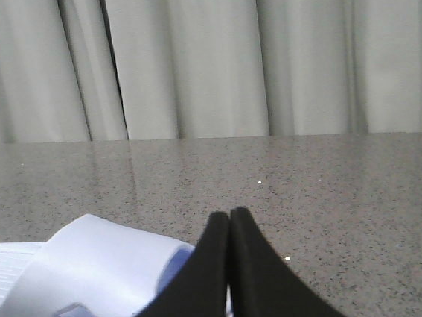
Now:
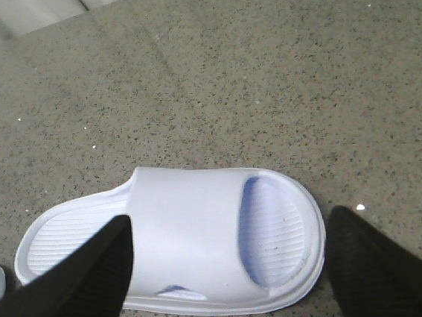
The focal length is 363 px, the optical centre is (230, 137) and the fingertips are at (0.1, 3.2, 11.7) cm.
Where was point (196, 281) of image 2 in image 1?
[102, 304]
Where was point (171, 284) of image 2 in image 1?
[75, 302]
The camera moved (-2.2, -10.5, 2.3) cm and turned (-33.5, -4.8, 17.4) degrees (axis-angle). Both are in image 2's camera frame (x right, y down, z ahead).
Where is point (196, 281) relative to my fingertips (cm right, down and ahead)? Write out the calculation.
Match in image 1: (102, 304)
Lens distortion: small
Corrected for the turn = (102, 304) rotated by (33.5, 4.8, -17.4) degrees = (165, 105)
Shift in y = 105 - 281 = -176 px
Pixels from centre = 105 - 137 = -32 px
Depth = (focal length * move down - pixels from centre * move ahead) / shift = (363 * (-10.5) - (-32) * 2.3) / (-176) = (-3811.5 - (-73.6)) / (-176) = -3737.9 / (-176) = 21.2 cm
Right of the camera = (x - centre x) * depth / focal length = (196 - 230) * 21.2 / 363 = -2.0 cm
Down from the camera = (y - centre y) * depth / focal length = (281 - 137) * 21.2 / 363 = 8.4 cm
Offset = (right, down, depth) - fingertips = (-2.0, 8.4, 21.2) - (0.1, 3.2, 11.7) = (-2.1, 5.2, 9.5) cm
Between the fingers? no
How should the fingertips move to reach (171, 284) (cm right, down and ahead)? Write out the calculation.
Match in image 1: (75, 302)
Lens distortion: small
Corrected for the turn = (75, 302) rotated by (33.5, 4.8, -17.4) degrees = (142, 110)
Shift in y = 110 - 284 = -174 px
Pixels from centre = 110 - 137 = -27 px
Depth = (focal length * move down - pixels from centre * move ahead) / shift = (363 * (-10.5) - (-27) * 2.3) / (-174) = (-3811.5 - (-62.1)) / (-174) = -3749.4 / (-174) = 21.5 cm
Right of the camera = (x - centre x) * depth / focal length = (171 - 230) * 21.5 / 363 = -3.5 cm
Down from the camera = (y - centre y) * depth / focal length = (284 - 137) * 21.5 / 363 = 8.7 cm
Offset = (right, down, depth) - fingertips = (-3.5, 8.7, 21.5) - (0.1, 3.2, 11.7) = (-3.6, 5.5, 9.8) cm
Between the fingers? no
